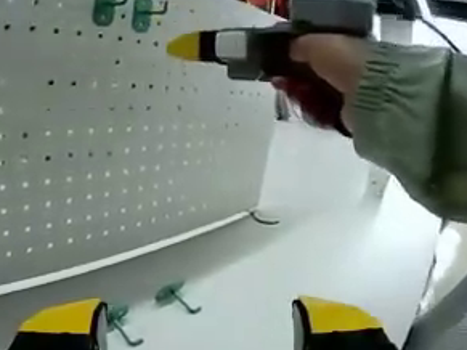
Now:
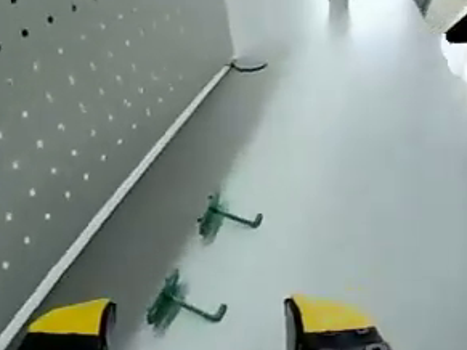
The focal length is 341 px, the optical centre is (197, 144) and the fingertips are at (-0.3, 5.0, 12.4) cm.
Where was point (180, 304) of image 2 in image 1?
[117, 326]
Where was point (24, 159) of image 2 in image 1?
[55, 204]
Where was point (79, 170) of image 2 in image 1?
[86, 230]
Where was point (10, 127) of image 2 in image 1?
[56, 181]
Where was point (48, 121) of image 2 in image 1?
[83, 190]
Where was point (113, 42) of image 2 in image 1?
[162, 160]
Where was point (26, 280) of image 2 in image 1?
[16, 271]
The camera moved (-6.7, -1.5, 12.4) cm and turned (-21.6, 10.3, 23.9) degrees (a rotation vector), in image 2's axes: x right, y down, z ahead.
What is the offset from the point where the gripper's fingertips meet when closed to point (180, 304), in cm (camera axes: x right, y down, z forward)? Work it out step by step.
Same point in image 1: (117, 326)
Lens distortion: too large to triangulate
Estimated depth ≈ 21.0 cm
Right of the camera ≈ -1.1 cm
Down from the camera ≈ 10.7 cm
From the fingertips = (right, down, depth) − fingertips = (-1.1, 10.7, 21.0) − (-0.3, 5.0, 12.4) = (-0.8, 5.7, 8.6) cm
Would closing now pinch that exact spot? no
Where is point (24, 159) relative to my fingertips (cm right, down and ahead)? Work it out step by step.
Same point in image 1: (55, 204)
Lens distortion: too large to triangulate
Estimated depth ≈ 21.8 cm
Right of the camera ≈ -12.2 cm
Down from the camera ≈ 1.1 cm
From the fingertips = (right, down, depth) − fingertips = (-12.2, 1.1, 21.8) − (-0.3, 5.0, 12.4) = (-11.9, -3.9, 9.4) cm
Would closing now pinch that exact spot? no
